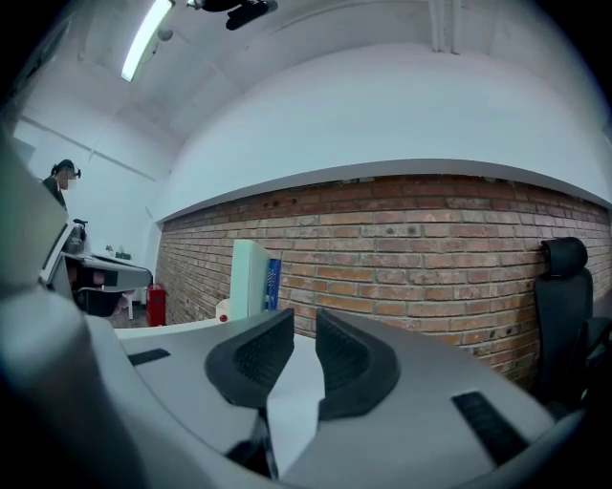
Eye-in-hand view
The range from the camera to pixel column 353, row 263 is 54.8 centimetres.
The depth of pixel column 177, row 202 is 121.5 centimetres.
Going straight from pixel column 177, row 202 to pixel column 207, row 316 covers 122.0 centimetres.
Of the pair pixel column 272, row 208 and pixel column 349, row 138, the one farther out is pixel column 272, row 208.
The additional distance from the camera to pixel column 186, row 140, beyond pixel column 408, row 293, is 146.2 centimetres.
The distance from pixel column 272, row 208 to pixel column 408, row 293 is 74.9 centimetres.
